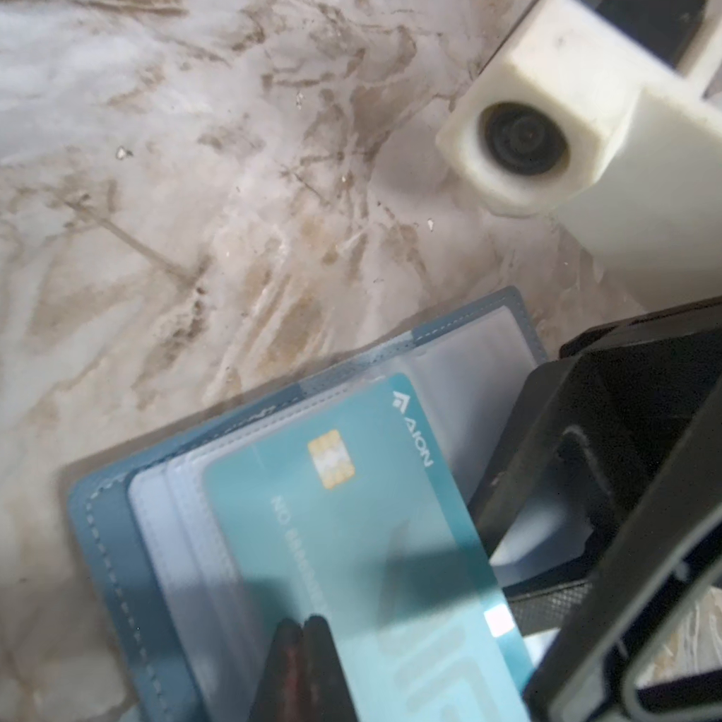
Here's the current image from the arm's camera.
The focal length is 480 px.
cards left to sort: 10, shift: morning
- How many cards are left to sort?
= There are 10 cards left to sort.
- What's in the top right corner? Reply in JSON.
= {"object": "white device with a round dark lens"}
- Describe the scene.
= A blue stitched holder with clear sleeves lies on a marbled white and brown surface, with a teal chip card on top of it. Black gripper parts reach in from the right and bottom edges. A white piece of equipment with a round dark lens is at the upper right.
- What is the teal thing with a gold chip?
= A bank-style card
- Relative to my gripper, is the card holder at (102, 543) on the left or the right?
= left
